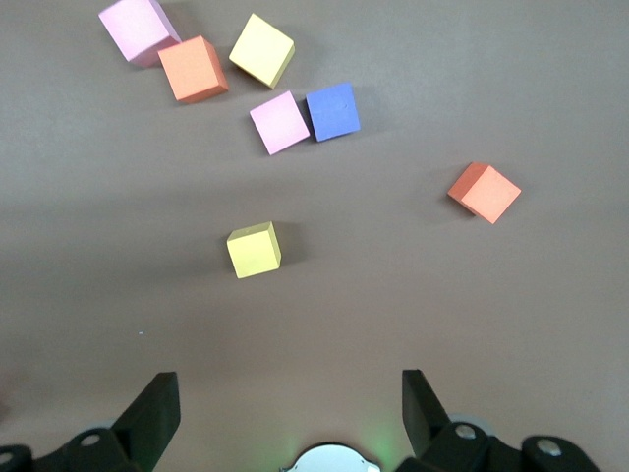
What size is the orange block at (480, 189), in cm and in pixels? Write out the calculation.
True size ≈ 8.0 cm
Endpoints: (462, 174), (505, 209)
Size in the image = √((505 − 462)² + (209 − 174)²) = 55 px
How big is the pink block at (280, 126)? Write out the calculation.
True size ≈ 6.0 cm
Endpoints: (269, 102), (290, 145)
Size in the image = √((290 − 269)² + (145 − 102)²) = 48 px
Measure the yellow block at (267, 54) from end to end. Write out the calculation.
True size ≈ 6.6 cm
Endpoints: (240, 35), (285, 66)
Size in the image = √((285 − 240)² + (66 − 35)²) = 55 px
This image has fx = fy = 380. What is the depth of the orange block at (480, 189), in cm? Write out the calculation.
Distance from the camera = focal length × true size / size in the image = 380 × 8.0 / 55 = 55.3 cm
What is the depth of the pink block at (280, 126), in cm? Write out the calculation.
Distance from the camera = focal length × true size / size in the image = 380 × 6.0 / 48 = 47.5 cm
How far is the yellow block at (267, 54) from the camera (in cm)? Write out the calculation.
Distance from the camera = focal length × true size / size in the image = 380 × 6.6 / 55 = 45.6 cm
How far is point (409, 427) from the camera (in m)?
0.14
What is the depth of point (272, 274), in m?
0.62
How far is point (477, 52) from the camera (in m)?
0.53
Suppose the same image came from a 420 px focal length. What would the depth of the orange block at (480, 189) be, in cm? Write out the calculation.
Distance from the camera = focal length × true size / size in the image = 420 × 8.0 / 55 = 61.1 cm
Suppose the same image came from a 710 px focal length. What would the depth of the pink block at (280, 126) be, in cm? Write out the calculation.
Distance from the camera = focal length × true size / size in the image = 710 × 6.0 / 48 = 88.8 cm
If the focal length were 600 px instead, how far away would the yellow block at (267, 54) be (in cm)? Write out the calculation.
Distance from the camera = focal length × true size / size in the image = 600 × 6.6 / 55 = 72.0 cm
